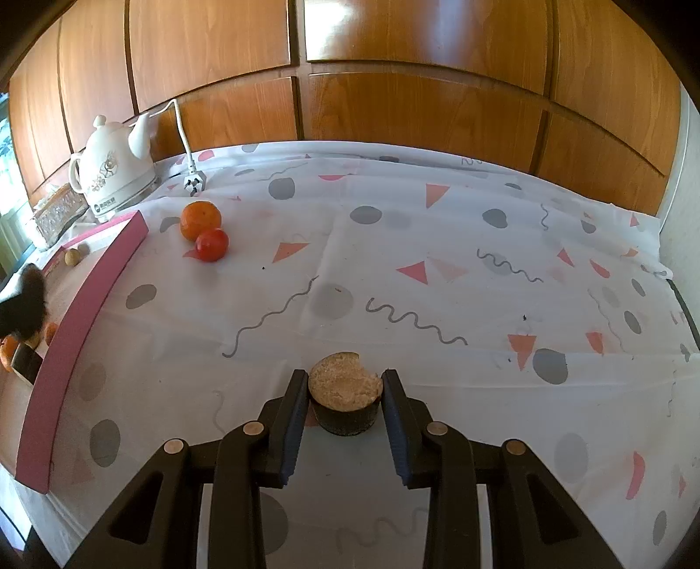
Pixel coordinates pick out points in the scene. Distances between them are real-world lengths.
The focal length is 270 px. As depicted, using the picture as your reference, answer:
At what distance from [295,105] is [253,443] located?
443 mm

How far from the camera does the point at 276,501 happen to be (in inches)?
3.57

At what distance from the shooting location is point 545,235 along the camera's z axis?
230mm

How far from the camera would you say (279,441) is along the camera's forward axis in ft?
0.241

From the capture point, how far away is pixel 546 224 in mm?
229

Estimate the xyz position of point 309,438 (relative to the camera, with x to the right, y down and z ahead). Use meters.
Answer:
(-0.016, 0.062, 0.114)

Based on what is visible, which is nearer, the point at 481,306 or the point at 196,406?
the point at 196,406

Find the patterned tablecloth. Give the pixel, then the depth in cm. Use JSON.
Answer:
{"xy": [481, 284], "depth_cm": 18.6}

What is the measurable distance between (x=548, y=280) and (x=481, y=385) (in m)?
0.140

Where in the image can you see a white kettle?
(116, 175)

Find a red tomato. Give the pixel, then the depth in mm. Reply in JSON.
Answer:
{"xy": [211, 245], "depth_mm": 193}

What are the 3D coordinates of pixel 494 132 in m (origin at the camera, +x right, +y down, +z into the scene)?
(0.229, -0.261, 0.299)

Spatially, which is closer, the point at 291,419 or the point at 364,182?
the point at 291,419

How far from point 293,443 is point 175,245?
222mm

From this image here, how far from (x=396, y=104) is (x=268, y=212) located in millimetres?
257

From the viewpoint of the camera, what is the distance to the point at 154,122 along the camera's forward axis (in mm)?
350

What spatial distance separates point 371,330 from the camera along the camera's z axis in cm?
15.9

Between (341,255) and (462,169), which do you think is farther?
(462,169)

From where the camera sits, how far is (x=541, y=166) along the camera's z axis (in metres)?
0.307

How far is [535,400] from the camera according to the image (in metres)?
0.120
